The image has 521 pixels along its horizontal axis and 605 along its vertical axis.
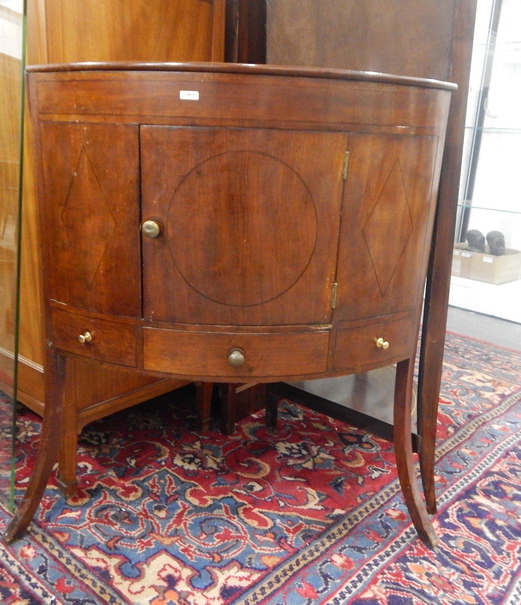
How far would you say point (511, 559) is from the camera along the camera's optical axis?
1.29 m

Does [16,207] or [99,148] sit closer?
[99,148]

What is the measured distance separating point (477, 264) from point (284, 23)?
6.84 ft

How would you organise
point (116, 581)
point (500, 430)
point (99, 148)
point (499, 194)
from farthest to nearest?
1. point (499, 194)
2. point (500, 430)
3. point (116, 581)
4. point (99, 148)

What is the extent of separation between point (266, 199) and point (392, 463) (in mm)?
1034

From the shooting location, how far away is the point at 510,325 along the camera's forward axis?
2994 millimetres

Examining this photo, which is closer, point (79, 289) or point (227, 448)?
point (79, 289)

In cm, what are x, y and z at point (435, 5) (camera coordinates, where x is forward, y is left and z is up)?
(121, -37, 64)

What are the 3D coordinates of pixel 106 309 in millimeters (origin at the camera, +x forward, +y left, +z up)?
(1062, 291, -14)

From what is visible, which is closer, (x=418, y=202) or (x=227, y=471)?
(x=418, y=202)

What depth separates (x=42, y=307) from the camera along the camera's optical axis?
145 centimetres

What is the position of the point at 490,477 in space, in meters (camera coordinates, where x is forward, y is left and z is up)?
(1.62, -0.66, -0.50)

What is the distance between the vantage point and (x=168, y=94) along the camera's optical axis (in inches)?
36.1

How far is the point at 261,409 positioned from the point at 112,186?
1.16 metres

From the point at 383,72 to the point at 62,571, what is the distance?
4.47 ft

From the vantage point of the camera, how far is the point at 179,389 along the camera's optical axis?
2.08 m

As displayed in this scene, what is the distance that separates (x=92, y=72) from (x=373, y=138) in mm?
491

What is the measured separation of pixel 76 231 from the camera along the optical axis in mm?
1052

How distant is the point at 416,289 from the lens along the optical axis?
3.81 ft

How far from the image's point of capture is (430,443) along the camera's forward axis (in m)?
1.41

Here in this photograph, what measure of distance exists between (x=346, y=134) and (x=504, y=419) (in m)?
1.43

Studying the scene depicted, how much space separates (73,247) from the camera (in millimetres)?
1065

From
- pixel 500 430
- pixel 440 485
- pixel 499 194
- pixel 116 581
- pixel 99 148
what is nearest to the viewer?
pixel 99 148
